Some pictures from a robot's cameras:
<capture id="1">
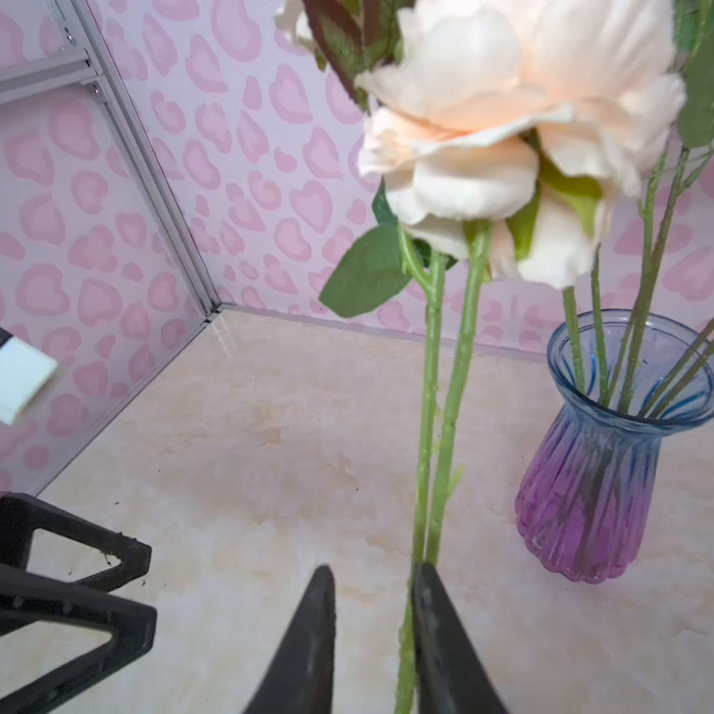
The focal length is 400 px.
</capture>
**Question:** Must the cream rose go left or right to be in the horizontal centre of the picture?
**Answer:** left

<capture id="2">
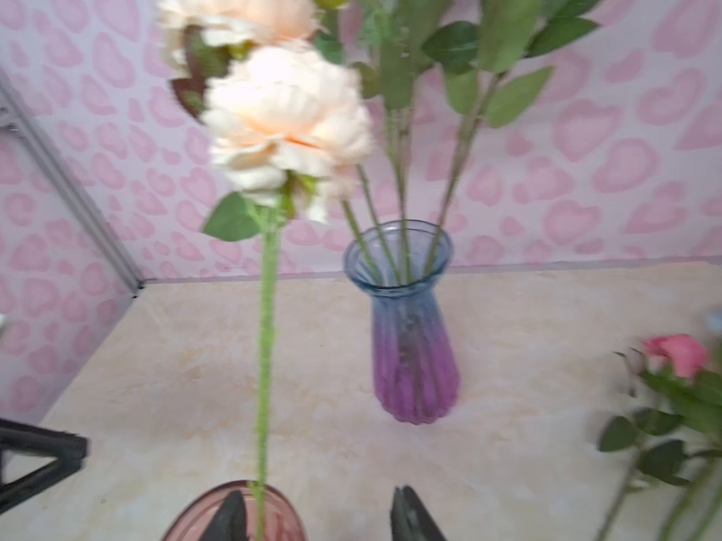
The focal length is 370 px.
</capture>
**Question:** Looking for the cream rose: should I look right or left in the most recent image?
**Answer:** left

